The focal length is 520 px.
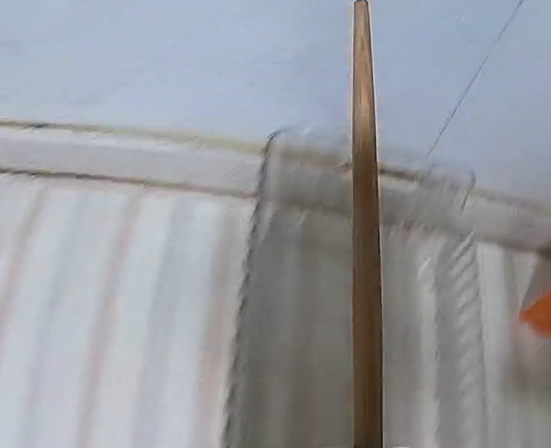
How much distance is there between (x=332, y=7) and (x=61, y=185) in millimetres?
266

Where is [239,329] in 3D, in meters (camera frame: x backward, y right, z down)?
(-0.369, -0.027, 0.076)

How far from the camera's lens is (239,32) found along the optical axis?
314mm

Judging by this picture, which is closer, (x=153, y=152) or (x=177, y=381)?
(x=177, y=381)

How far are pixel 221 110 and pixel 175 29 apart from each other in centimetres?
7.6

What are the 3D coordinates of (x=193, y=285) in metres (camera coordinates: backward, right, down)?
(-0.385, -0.062, 0.045)

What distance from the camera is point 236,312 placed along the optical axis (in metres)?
0.377

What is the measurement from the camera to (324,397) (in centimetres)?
34.8

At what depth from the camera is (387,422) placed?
34.7 centimetres

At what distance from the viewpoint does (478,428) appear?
352mm

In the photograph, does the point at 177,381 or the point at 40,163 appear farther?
the point at 40,163

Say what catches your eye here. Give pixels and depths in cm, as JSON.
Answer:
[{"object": "plain wooden chopstick", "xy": [366, 263], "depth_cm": 13.0}, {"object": "striped mat", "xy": [39, 364], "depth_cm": 33.6}]

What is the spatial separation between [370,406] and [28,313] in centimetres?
32.1

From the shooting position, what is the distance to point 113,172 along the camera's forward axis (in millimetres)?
420

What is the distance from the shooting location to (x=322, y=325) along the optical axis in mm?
379

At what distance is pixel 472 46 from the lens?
29.5 centimetres

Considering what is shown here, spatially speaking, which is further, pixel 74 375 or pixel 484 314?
pixel 484 314

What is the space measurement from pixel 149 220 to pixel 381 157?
0.188 m
